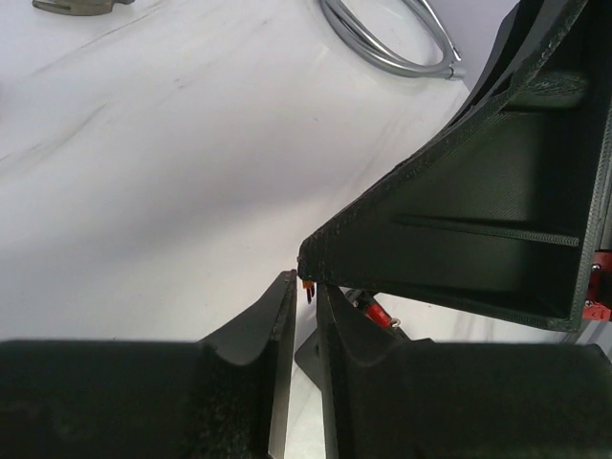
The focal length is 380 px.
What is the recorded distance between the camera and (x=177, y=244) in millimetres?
272

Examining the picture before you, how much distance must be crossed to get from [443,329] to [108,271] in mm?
293

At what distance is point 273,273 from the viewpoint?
0.980ft

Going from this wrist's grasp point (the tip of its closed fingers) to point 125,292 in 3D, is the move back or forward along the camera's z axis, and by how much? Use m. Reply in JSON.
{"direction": "forward", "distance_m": 0.093}

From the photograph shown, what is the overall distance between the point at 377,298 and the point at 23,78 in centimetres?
32.7

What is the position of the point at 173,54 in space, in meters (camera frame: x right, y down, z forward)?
(-0.124, -0.166, 0.348)

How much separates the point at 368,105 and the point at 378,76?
0.235 feet

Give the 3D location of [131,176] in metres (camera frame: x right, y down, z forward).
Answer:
(-0.130, -0.041, 0.278)

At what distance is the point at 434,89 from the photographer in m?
0.559

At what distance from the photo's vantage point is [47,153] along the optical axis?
0.257m

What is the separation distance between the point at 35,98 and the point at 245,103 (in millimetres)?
168

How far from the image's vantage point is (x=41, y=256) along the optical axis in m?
0.229

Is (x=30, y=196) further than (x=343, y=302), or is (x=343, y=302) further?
(x=30, y=196)

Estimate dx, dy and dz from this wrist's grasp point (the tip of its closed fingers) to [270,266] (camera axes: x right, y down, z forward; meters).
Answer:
(-0.022, 0.010, 0.150)

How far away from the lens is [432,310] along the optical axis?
36.2 cm

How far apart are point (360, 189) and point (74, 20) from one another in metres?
0.295

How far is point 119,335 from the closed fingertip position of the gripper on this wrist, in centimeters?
14.4

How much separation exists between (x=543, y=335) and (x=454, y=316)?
149mm

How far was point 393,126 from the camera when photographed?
1.524 ft

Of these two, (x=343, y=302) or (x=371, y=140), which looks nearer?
(x=343, y=302)

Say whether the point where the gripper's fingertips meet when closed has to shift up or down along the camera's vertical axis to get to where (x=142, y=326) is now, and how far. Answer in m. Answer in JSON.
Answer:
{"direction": "down", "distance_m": 0.043}

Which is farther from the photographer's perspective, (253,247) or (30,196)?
(253,247)

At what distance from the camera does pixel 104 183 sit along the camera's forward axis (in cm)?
26.6

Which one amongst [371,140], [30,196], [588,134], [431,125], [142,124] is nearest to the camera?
[588,134]

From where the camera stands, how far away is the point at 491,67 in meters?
0.130

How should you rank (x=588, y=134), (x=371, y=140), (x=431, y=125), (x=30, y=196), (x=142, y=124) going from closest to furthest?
(x=588, y=134) < (x=30, y=196) < (x=142, y=124) < (x=371, y=140) < (x=431, y=125)

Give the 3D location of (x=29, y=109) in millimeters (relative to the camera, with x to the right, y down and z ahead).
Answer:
(-197, -87, 263)
